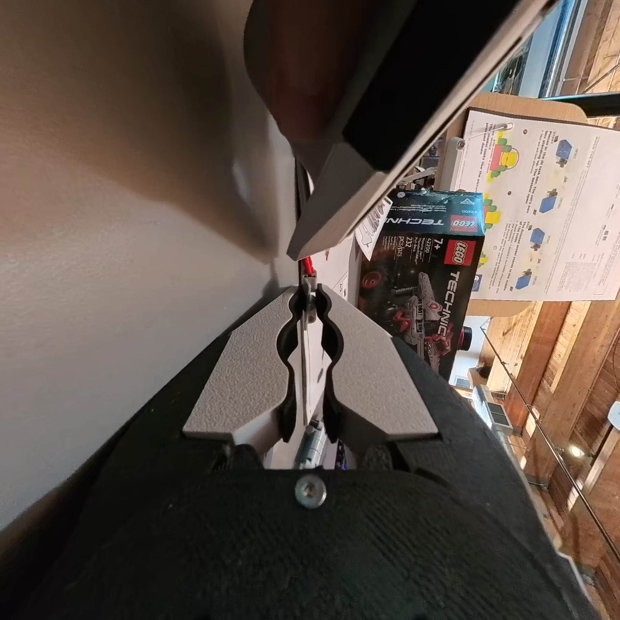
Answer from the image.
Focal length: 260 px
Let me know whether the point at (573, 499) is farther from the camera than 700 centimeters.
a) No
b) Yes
a)
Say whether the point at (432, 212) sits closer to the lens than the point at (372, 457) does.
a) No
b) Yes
a)
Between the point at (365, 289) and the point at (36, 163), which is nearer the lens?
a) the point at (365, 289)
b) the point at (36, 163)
b)
